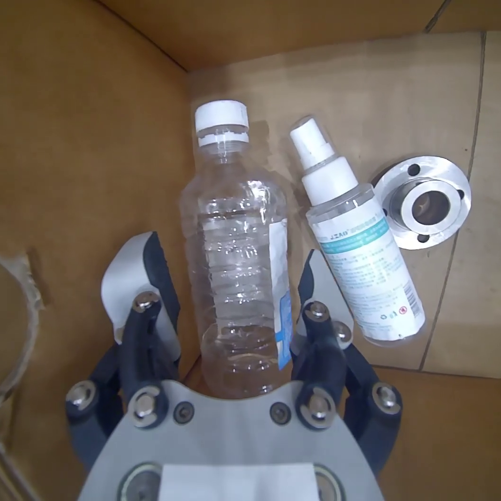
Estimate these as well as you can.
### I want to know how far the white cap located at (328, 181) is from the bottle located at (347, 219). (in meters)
0.023 m.

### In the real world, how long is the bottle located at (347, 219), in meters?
0.138 m.

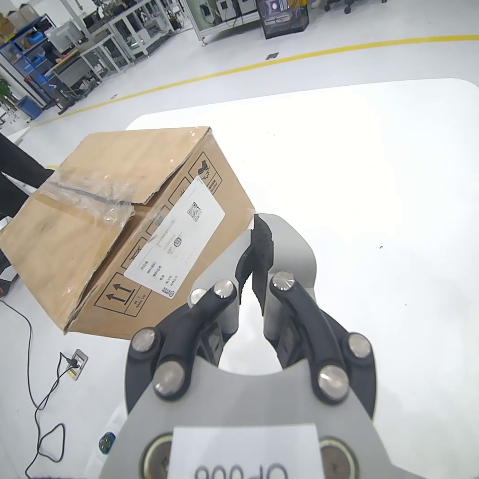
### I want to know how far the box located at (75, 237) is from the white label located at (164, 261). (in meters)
0.098 m.

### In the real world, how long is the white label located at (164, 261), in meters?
0.122 m.

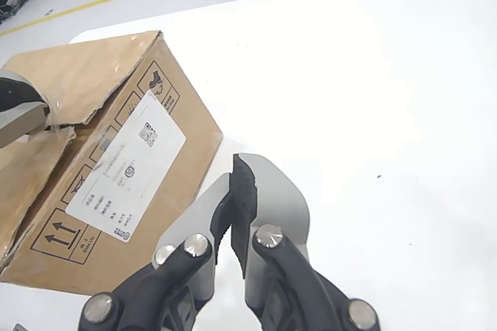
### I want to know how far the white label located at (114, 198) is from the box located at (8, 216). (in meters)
0.073 m.

